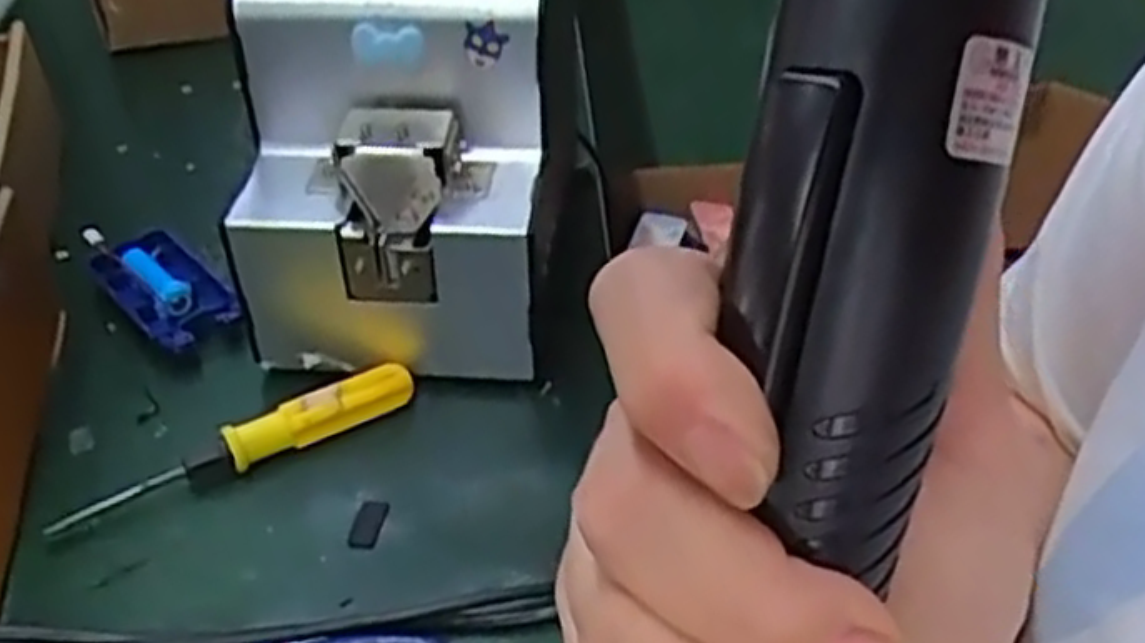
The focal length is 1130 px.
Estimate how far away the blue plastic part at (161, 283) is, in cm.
54.8
